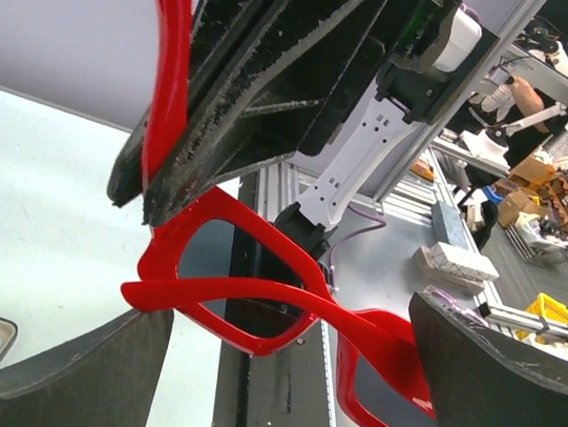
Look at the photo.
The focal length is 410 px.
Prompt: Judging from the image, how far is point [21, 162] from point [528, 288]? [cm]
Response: 286.7 centimeters

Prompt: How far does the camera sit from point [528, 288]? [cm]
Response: 261.4 centimeters

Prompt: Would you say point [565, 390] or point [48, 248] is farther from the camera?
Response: point [48, 248]

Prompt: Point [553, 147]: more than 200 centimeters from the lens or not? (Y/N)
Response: Y

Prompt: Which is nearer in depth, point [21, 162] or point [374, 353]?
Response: point [374, 353]

